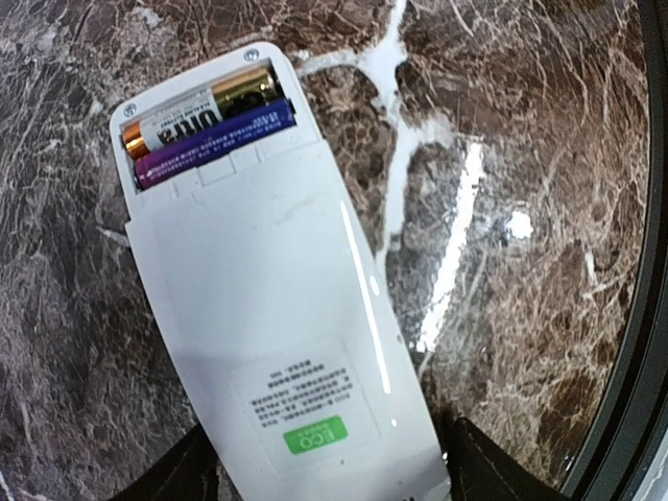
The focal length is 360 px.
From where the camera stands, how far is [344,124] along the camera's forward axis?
0.10m

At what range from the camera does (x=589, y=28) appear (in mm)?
98

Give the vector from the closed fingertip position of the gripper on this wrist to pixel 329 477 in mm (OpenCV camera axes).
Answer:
(-1, 3, -14)

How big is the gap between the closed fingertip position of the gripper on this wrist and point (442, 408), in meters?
0.03

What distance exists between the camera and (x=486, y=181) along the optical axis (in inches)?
3.81

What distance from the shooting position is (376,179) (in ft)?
0.32

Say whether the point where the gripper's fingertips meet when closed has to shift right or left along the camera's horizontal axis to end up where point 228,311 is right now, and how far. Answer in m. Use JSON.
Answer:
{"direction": "left", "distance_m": 0.025}

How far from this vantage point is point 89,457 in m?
0.10

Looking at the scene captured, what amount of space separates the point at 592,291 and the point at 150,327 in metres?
0.14

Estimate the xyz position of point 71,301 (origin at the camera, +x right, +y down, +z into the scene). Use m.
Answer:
(-0.082, 0.016, 0.095)

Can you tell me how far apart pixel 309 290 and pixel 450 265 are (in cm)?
4.2

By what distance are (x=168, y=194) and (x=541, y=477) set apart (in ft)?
0.50

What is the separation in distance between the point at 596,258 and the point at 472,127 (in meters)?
0.06

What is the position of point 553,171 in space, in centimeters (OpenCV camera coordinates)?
(7.3, -2.6, 9.7)

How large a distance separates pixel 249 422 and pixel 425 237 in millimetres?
67

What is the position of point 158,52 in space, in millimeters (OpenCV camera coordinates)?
(-55, -65, 96)

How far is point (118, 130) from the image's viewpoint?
0.270 ft

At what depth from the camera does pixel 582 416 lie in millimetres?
96

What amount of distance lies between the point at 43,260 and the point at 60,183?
2.7cm

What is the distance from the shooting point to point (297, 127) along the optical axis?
8.2 centimetres

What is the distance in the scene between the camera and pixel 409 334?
3.78 inches

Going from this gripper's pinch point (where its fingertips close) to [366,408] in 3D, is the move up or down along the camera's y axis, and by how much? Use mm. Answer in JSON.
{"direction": "up", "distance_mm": 17}
